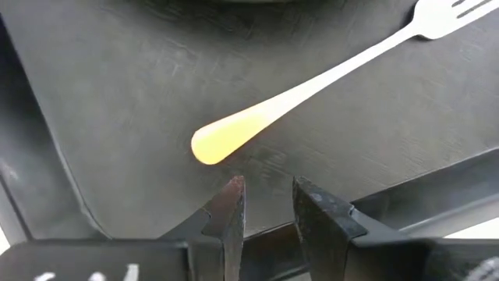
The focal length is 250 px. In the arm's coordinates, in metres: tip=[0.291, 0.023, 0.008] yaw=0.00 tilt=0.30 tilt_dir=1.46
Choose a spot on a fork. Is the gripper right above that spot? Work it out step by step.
Fork: at (312, 86)
Where the gripper would land: (266, 174)
Error right in the image ≈ 0.022 m
Error up in the image ≈ 0.046 m
Image right, in the arm's axes = (cos(yaw), sin(yaw)) = (cos(0.00), sin(0.00)) = (1.000, 0.000)
Image up, in the arm's axes = (-sin(yaw), cos(yaw)) = (0.000, 1.000)
Move = error right × image right + error up × image up = 0.022 × (1.000, 0.000) + 0.046 × (0.000, 1.000) = (0.022, 0.046) m
Target = tip + move = (0.291, 0.023) + (0.022, 0.046) = (0.313, 0.069) m
Distance to move = √(0.022² + 0.046²) = 0.051 m
Lined up (within 0.02 m)? 0.051 ≥ 0.02, so no
